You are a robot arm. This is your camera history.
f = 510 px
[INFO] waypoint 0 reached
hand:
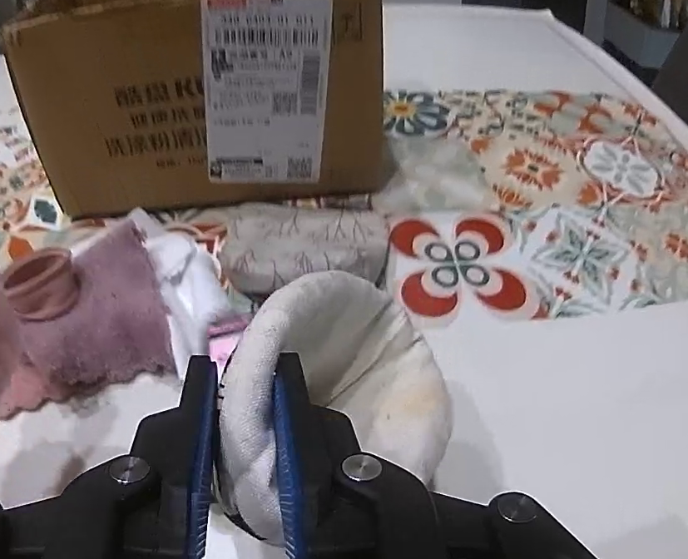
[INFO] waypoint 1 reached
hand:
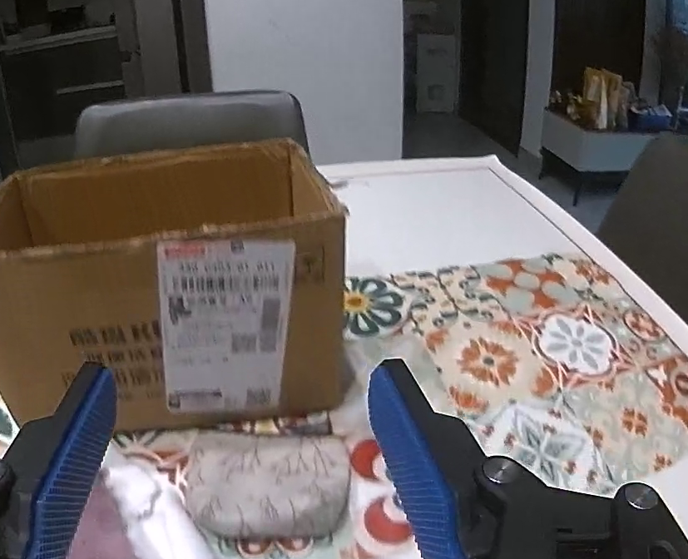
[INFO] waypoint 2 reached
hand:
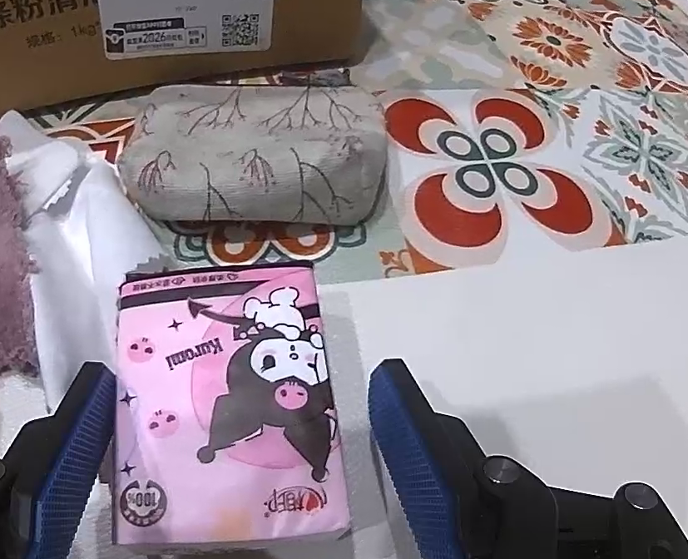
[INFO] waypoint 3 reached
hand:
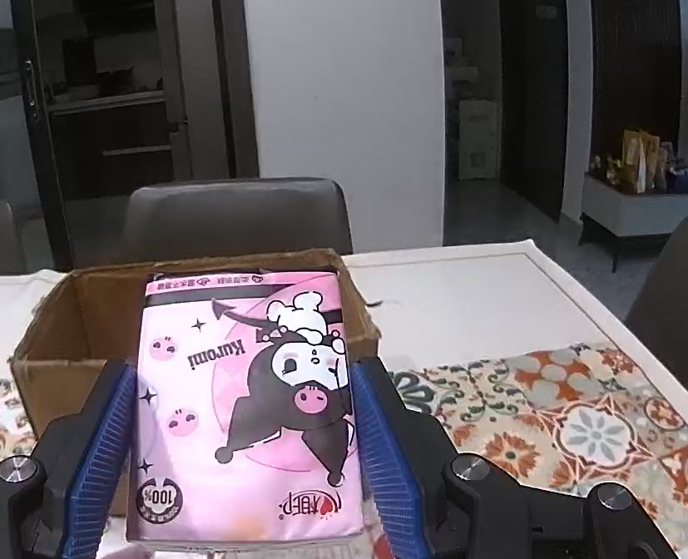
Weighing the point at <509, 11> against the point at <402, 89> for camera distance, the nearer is the point at <402, 89>.
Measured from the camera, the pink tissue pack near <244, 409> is 11.5 cm away.
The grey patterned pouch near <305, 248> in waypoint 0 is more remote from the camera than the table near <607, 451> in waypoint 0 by 6.3 cm.
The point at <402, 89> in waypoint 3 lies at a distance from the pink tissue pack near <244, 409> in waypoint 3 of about 148.7 cm.
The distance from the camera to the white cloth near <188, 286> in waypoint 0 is 27.4 cm.
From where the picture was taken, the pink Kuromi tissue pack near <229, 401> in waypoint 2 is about 11.0 cm away.
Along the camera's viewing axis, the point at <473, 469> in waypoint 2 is 8.4 cm out.
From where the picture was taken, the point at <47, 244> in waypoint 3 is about 166.7 cm away.
